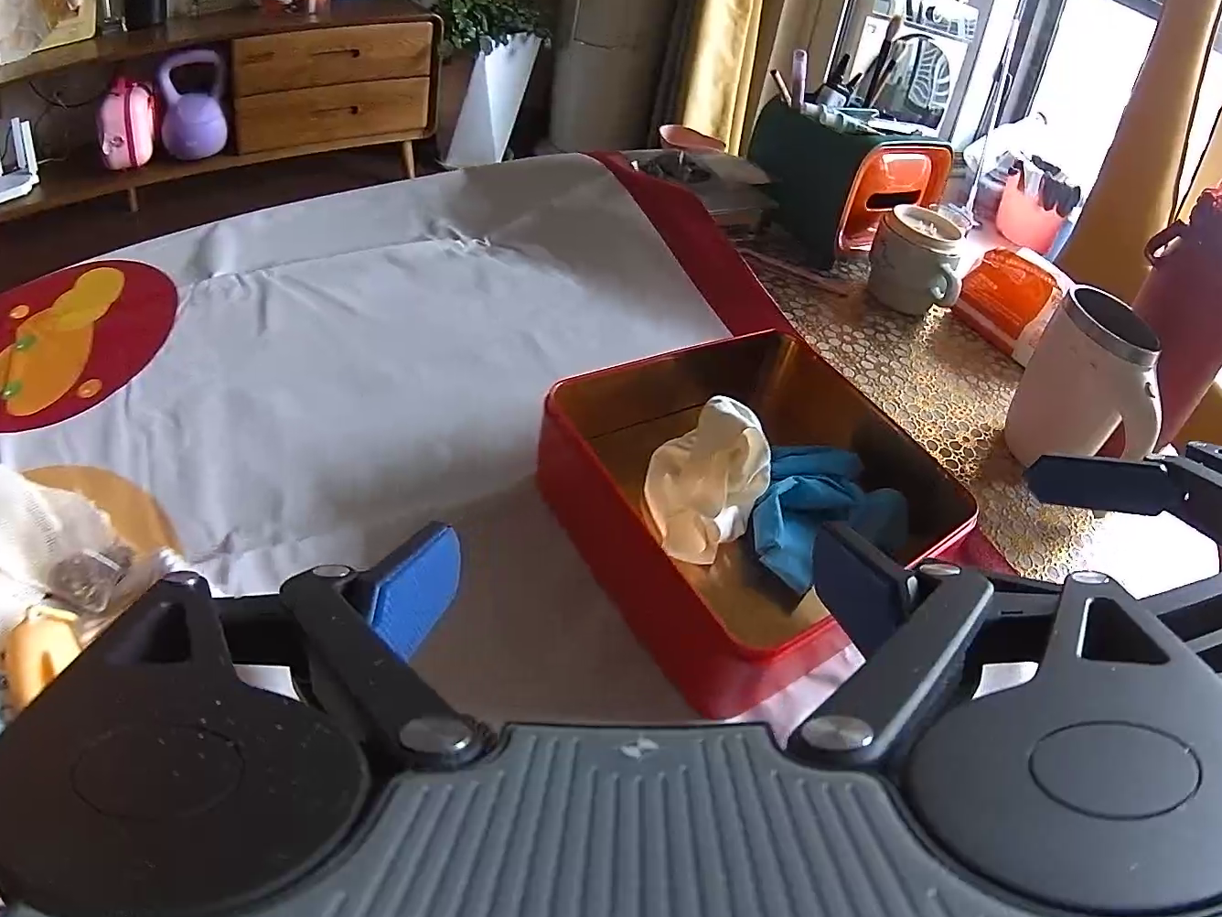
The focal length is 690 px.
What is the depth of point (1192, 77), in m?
0.743
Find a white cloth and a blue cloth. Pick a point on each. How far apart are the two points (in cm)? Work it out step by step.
White cloth: at (707, 476), depth ≈ 35.3 cm
Blue cloth: at (814, 488), depth ≈ 37.6 cm
Difference across the image ≈ 6.5 cm
Depth difference = 37.6 − 35.3 = 2.3 cm
Total distance = √(difference across the image² + depth difference²) = √(6.5² + 2.3²) = 6.9 cm
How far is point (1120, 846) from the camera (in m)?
0.034
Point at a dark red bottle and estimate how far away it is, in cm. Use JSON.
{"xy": [1210, 261], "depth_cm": 38.1}
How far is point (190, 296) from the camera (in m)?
0.462
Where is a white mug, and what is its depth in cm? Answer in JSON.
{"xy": [1088, 381], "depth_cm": 40.8}
